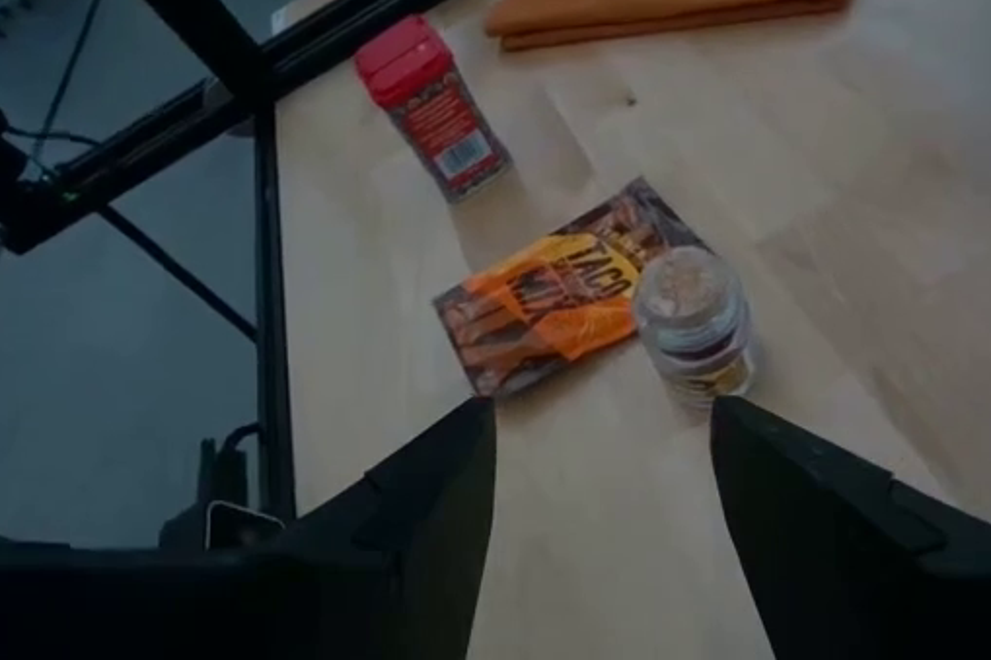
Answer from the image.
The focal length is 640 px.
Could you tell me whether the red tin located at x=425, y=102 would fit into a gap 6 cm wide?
Yes.
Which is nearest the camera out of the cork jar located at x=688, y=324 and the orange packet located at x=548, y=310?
cork jar
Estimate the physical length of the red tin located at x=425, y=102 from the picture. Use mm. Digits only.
95
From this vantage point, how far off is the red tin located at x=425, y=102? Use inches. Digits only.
13.0
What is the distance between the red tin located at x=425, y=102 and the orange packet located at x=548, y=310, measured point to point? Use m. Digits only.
0.132
